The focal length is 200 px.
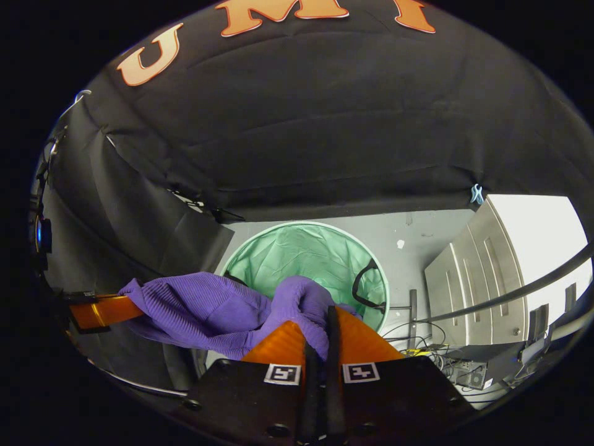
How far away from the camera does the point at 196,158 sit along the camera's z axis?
71.5cm

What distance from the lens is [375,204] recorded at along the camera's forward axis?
95.2 cm

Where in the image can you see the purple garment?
(199,306)

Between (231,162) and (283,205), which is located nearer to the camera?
(231,162)

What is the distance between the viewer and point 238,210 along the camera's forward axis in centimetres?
104.0

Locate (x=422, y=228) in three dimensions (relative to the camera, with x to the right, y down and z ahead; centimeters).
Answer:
(66.2, 2.8, 89.4)

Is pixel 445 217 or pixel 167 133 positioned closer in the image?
pixel 167 133

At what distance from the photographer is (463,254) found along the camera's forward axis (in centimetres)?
40.2

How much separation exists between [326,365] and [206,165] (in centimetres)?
86.4

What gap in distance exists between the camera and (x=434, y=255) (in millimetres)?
789

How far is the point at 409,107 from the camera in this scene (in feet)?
1.560

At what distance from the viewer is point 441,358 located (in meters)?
0.432

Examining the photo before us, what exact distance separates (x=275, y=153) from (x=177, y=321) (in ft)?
2.307

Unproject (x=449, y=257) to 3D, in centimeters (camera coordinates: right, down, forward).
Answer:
(48.1, 12.3, 48.4)

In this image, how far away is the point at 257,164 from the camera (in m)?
0.754

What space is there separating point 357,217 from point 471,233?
0.688 meters

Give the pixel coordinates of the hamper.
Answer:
[304,257]

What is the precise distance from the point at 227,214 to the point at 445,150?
116.4 cm

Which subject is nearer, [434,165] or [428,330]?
[428,330]
